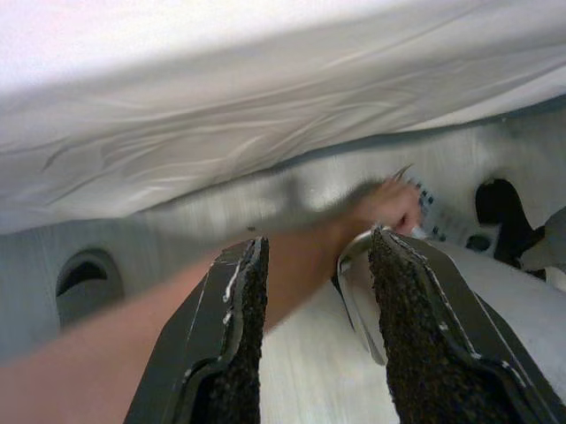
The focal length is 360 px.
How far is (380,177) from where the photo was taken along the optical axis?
60.4 centimetres

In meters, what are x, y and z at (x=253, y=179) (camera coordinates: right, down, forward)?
(-0.052, -0.057, 0.599)

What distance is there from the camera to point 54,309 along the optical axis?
0.588 metres

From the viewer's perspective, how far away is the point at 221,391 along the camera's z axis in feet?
0.204

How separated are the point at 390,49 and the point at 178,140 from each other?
0.156 meters

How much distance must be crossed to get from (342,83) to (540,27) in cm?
11.7

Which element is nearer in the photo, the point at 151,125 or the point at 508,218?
the point at 151,125

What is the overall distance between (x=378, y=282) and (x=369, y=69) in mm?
152

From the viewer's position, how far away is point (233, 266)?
83 millimetres

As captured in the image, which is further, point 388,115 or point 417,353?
point 388,115

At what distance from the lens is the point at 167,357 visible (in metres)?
0.064

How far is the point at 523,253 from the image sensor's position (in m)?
0.599

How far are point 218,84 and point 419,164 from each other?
487mm

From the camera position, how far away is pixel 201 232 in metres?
0.600

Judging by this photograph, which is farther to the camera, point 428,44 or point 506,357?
point 428,44

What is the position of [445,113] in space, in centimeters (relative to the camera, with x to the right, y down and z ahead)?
(14.9, -9.4, 33.2)

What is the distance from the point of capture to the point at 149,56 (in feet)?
0.567

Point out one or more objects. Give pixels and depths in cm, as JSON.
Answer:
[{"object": "white packet", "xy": [432, 222], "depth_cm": 60.2}]
